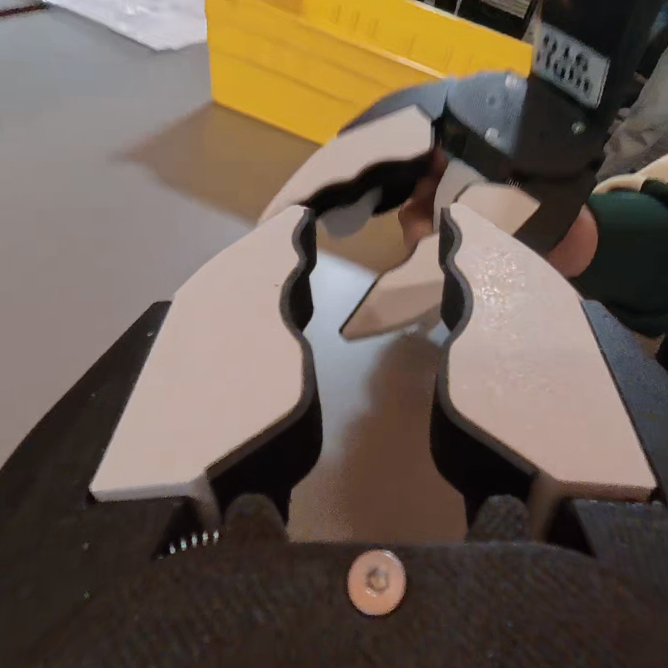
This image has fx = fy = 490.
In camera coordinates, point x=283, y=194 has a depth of 0.187 meters.
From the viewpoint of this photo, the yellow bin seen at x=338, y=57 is 0.360 meters away.
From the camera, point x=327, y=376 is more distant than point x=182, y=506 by 0.205 meters.
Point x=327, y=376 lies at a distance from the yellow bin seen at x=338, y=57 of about 0.256 meters.
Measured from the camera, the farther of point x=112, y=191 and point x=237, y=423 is point x=112, y=191.
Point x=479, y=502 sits 0.078 meters from the camera.
